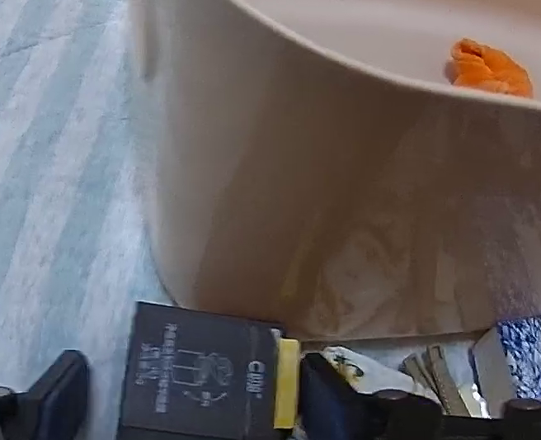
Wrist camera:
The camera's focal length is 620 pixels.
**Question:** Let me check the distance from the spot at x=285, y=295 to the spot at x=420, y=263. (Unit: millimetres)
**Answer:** approx. 33 millimeters

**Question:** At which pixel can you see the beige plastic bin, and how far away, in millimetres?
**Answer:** x=236, y=90, 100 millimeters

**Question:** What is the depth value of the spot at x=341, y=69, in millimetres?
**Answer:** approx. 87 millimeters

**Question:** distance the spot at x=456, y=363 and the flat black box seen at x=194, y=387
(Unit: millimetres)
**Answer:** approx. 103 millimeters

